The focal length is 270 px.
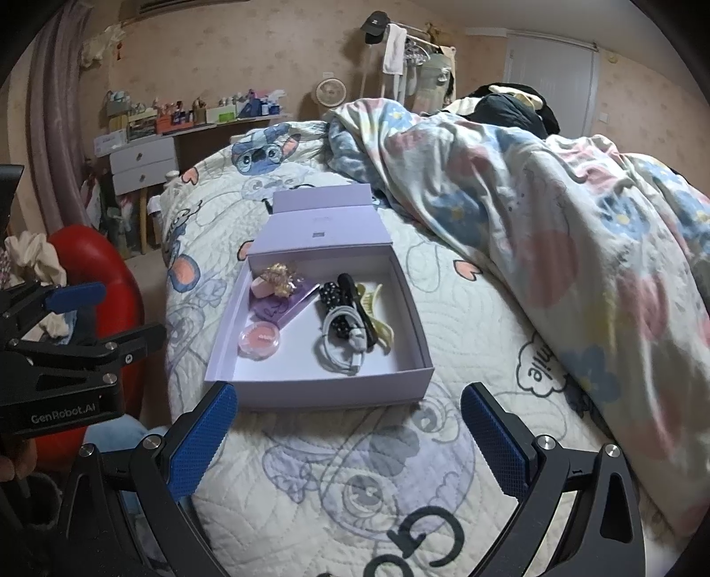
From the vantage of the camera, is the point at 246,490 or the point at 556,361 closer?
the point at 246,490

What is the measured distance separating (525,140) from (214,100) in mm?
1851

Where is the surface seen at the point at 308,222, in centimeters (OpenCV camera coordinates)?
(-7.7, -15.1, 48.8)

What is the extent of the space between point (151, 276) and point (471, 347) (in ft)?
4.93

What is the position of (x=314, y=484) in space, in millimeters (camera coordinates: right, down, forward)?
(-33, 171, 216)

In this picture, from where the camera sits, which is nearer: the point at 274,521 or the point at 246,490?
the point at 274,521

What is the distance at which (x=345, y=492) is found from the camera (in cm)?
21.1

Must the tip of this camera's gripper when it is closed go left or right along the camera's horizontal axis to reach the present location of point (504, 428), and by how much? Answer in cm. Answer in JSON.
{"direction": "right", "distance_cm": 4.5}

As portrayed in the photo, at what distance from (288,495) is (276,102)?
6.134ft

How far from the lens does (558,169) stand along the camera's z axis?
12.23 inches

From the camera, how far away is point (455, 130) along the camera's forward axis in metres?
0.51

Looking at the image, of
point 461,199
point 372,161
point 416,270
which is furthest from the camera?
point 372,161

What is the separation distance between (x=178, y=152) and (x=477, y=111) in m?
1.50

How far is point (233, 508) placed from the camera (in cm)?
18.2

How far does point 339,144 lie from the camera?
0.75 m

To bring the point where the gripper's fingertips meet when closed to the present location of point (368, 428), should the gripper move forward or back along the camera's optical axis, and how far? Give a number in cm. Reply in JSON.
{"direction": "forward", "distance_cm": 12.8}

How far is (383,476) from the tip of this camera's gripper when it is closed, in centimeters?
16.1

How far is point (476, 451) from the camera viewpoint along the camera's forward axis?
23.8 centimetres

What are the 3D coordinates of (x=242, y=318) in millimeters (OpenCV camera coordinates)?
(-146, 21, 349)

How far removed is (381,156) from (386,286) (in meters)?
0.46

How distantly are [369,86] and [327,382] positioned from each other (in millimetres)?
2197

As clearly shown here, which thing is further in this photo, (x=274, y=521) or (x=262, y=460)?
(x=262, y=460)

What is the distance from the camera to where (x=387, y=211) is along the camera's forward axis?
1.971 feet

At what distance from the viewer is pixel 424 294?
38.9 cm

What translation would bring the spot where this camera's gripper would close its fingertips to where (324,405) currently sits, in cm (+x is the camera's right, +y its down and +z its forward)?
(-2.7, 6.7, 13.2)

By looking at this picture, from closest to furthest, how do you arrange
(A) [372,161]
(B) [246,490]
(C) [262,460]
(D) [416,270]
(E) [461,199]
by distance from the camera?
(B) [246,490], (C) [262,460], (D) [416,270], (E) [461,199], (A) [372,161]

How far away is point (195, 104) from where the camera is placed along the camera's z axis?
1.19 metres
